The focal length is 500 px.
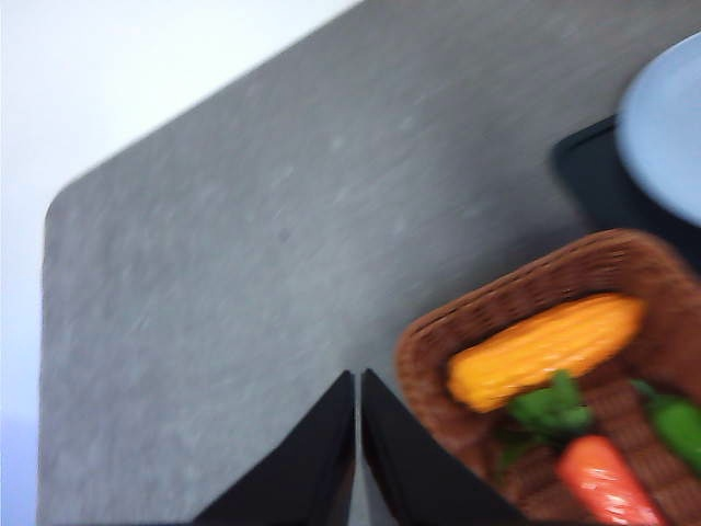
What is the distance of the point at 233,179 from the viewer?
615 mm

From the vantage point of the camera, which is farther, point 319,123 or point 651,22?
point 319,123

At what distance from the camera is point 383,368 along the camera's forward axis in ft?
1.427

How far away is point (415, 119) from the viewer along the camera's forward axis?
540 mm

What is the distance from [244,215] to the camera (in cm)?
58.1

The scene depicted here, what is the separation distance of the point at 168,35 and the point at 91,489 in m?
0.523

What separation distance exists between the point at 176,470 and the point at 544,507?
328 millimetres

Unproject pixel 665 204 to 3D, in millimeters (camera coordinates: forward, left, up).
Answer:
(395, -237, 46)

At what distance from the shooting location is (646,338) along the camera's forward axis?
1.152 ft

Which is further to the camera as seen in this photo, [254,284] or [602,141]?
[254,284]

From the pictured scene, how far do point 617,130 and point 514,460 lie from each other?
0.967 ft

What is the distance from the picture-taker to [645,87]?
424 millimetres

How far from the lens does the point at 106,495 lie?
489 mm

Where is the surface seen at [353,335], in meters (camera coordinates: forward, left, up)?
(0.460, 0.011, -0.068)

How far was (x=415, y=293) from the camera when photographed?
1.489 feet

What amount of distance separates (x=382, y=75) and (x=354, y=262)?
0.244 meters

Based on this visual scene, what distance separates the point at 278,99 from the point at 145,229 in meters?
0.240

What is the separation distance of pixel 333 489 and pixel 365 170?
47.7cm

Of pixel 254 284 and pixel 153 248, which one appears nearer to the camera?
pixel 254 284

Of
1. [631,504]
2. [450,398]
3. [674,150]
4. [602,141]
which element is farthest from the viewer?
[602,141]

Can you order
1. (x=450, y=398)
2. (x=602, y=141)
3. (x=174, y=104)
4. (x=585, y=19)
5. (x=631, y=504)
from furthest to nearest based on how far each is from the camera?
(x=174, y=104) → (x=585, y=19) → (x=602, y=141) → (x=450, y=398) → (x=631, y=504)

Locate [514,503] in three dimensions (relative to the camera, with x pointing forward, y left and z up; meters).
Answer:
(0.345, -0.103, -0.166)

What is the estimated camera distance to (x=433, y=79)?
0.555 meters
